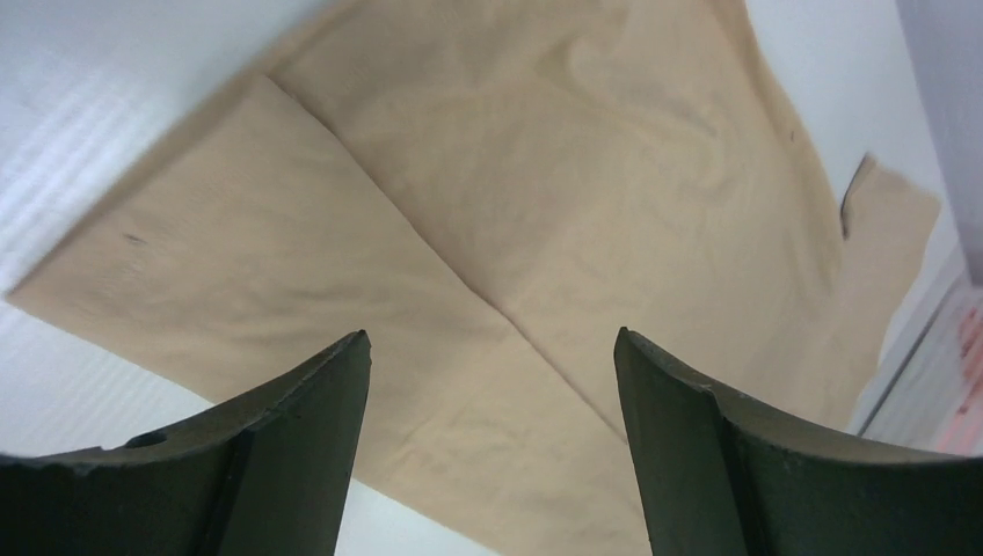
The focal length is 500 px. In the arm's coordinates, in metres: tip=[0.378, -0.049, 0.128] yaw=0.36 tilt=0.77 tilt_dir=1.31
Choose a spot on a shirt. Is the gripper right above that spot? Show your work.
Shirt: at (556, 197)
Going straight down, the gripper lands at: (379, 261)
Offset right in the image ≈ 0.104 m
Offset up in the image ≈ 0.025 m
Image right, in the arm's axes = (cos(yaw), sin(yaw)) = (cos(0.36), sin(0.36)) = (0.936, 0.352)
Image up, in the arm's axes = (-sin(yaw), cos(yaw)) = (-0.352, 0.936)
Move = offset right × image right + offset up × image up = 0.104 × (0.936, 0.352) + 0.025 × (-0.352, 0.936) = (0.089, 0.060) m
Goal = tip + move = (0.378, -0.049) + (0.089, 0.060) = (0.467, 0.011) m
Length of the move = √(0.089² + 0.060²) = 0.107 m
Lined up (within 0.02 m)? 0.107 ≥ 0.02, so no
